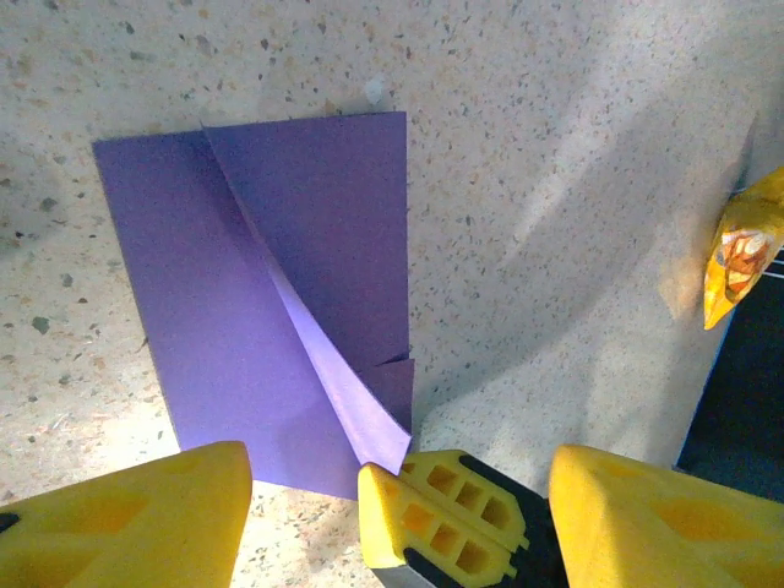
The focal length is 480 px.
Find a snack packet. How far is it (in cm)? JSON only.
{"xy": [750, 233], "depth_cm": 40.3}
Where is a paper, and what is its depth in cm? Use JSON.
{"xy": [262, 232], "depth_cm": 14.4}
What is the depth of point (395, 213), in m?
0.178
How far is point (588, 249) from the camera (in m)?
0.292
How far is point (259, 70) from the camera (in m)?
0.131
